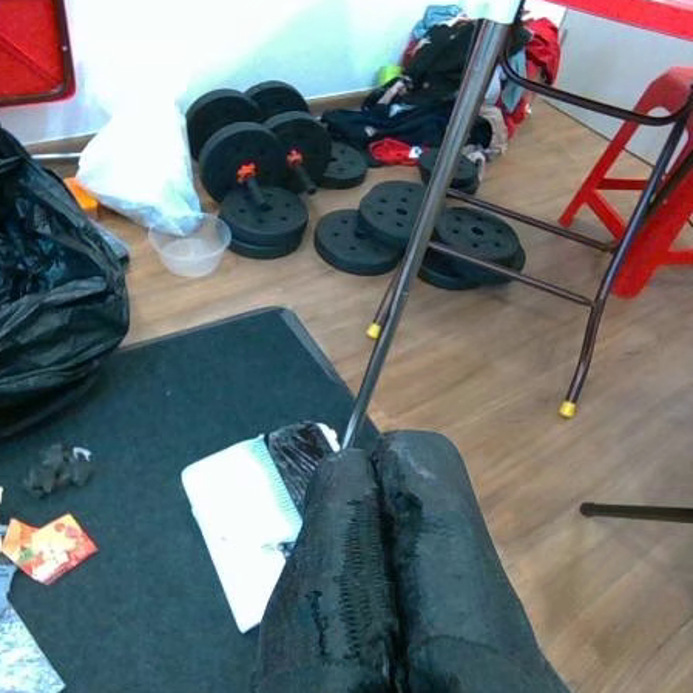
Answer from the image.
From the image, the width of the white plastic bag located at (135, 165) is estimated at 24 centimetres.
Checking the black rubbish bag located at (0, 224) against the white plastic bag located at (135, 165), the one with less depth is the black rubbish bag.
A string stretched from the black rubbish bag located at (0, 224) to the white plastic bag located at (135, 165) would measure 35 centimetres.
